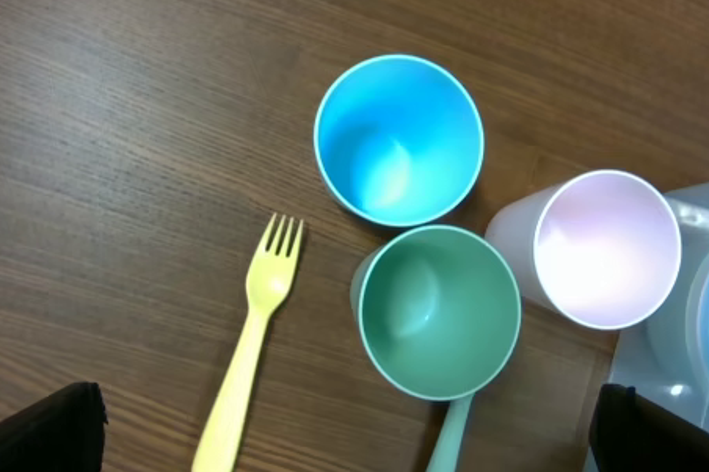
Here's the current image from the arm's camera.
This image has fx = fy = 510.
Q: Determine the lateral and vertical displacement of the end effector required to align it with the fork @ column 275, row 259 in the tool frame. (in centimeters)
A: 4 to the left, 7 down
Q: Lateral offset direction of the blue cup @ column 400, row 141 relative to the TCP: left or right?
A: right
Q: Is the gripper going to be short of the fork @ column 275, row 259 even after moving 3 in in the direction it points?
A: yes
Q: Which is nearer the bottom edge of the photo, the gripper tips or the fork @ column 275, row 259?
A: the gripper tips
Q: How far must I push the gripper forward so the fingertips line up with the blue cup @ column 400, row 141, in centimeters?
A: 23
